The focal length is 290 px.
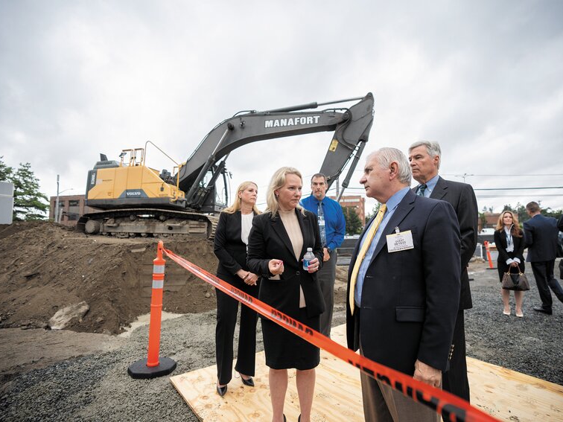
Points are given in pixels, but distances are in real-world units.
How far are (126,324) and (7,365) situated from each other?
6.14 feet

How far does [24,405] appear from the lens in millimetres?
2826

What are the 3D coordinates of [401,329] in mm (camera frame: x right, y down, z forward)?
(536, 527, 1280)

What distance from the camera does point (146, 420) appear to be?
2.50 metres

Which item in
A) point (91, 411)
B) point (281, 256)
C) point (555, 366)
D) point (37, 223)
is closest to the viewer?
point (281, 256)

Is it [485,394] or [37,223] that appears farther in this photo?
[37,223]

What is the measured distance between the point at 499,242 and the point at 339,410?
15.0 feet

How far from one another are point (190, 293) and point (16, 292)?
157 inches

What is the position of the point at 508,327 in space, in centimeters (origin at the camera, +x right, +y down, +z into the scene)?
(378, 195, 475)

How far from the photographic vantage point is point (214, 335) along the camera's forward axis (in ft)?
16.0

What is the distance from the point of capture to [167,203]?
974 cm

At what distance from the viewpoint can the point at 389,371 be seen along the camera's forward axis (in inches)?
40.7

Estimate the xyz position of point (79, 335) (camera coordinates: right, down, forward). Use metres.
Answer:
(-3.36, 2.07, 4.93)

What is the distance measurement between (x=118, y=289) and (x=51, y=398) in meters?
3.49

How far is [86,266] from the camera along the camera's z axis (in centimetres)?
710

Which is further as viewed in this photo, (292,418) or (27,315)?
(27,315)

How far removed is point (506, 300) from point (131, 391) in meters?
6.23

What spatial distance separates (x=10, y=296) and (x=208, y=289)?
4318 millimetres

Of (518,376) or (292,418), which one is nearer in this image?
(292,418)

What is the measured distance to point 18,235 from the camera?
1052cm

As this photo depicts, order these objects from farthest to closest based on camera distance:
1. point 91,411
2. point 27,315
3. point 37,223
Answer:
point 37,223 > point 27,315 > point 91,411

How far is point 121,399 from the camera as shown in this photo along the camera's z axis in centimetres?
286

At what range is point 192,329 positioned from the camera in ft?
17.0
